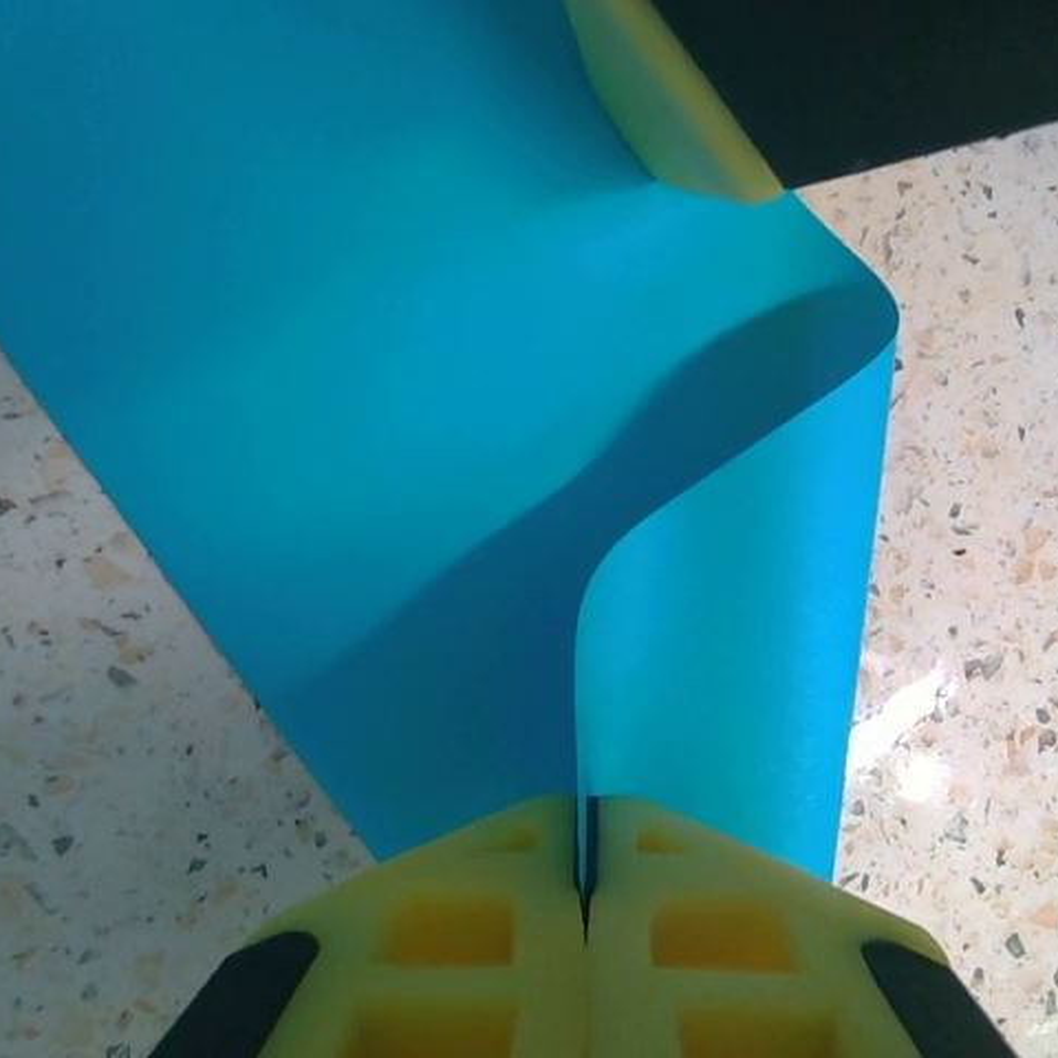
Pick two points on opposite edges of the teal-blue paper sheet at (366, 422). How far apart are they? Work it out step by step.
Physical span ≈ 10.0 cm
Endpoints: (48, 410), (883, 444)
Span in the image = √((883 − 48)² + (444 − 410)²) = 836 px
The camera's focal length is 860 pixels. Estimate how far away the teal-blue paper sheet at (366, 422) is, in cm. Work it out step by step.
Depth = focal length × physical span / span in the image = 860 × 10.0 / 836 = 10.3 cm
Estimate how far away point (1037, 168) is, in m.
0.13
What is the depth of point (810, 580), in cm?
10.4
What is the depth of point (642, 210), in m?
0.10
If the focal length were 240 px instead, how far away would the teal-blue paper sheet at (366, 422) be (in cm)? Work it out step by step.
Depth = focal length × physical span / span in the image = 240 × 10.0 / 836 = 2.9 cm
